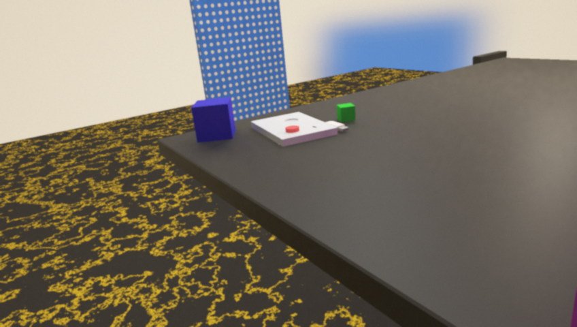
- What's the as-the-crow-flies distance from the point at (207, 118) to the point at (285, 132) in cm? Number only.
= 13.3
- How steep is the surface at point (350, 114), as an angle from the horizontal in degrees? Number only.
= 90
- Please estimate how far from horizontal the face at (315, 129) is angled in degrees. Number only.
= 2
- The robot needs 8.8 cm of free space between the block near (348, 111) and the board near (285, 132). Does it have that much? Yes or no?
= No
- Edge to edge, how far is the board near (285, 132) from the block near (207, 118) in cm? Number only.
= 3.0
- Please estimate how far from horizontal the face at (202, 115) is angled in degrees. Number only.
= 90
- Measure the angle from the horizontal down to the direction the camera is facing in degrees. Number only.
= 20
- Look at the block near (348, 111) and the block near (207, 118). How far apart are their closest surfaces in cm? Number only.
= 18.5
